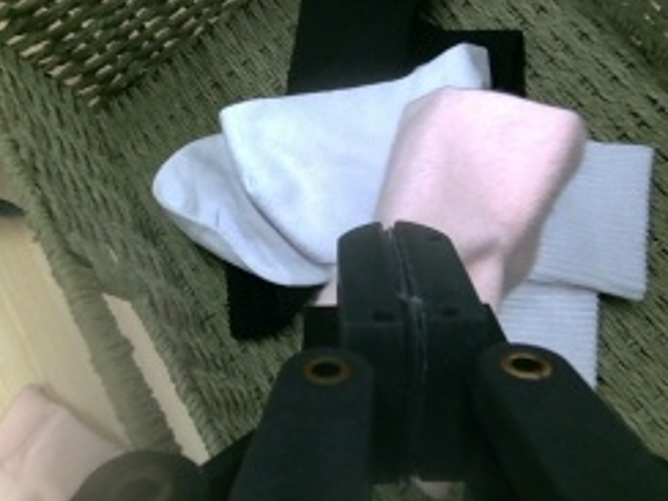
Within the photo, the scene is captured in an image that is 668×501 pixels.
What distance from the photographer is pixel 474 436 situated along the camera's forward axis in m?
0.08

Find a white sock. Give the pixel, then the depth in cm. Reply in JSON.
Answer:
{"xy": [305, 162], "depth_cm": 26.7}

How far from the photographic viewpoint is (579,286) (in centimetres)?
24.7

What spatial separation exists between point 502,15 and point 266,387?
0.716 ft

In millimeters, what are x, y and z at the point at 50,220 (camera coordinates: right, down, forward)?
(-96, -10, 201)

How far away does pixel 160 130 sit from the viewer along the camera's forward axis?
330 mm

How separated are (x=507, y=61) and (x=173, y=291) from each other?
0.19 m

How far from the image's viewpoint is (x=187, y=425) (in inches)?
11.46

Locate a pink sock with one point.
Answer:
[483, 168]

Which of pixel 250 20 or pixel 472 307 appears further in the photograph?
pixel 250 20

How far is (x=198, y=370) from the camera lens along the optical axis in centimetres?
23.9

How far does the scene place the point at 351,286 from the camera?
90 millimetres

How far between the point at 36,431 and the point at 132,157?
151 millimetres

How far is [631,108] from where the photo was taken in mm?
271

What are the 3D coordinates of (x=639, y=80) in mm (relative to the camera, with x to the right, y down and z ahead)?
(142, -79, 273)

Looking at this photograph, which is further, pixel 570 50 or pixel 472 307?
pixel 570 50

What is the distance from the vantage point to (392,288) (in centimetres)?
9.0

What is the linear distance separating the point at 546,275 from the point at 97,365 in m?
0.17

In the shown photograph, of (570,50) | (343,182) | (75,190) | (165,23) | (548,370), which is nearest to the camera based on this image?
(548,370)
